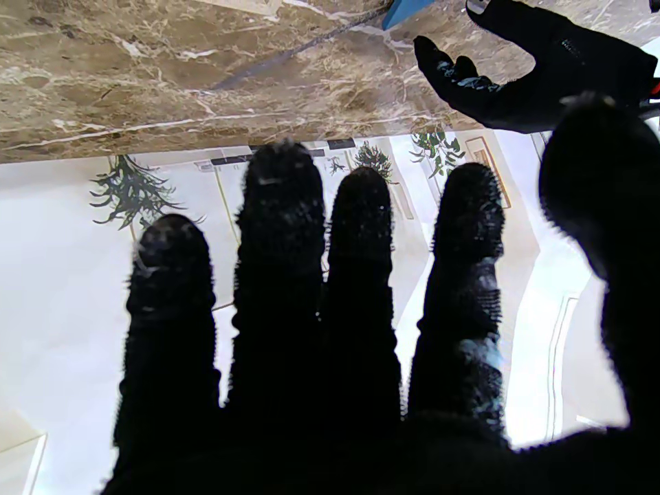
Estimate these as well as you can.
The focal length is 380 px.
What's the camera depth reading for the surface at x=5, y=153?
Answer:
368 mm
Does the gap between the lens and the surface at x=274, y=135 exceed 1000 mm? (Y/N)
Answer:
N
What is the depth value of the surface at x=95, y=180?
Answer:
421 mm
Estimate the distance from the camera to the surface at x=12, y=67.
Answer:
266 mm
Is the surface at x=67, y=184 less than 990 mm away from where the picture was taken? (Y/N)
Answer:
Y
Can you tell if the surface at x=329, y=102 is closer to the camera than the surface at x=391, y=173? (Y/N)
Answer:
Y
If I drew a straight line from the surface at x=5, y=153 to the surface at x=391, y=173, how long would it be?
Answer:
515 mm
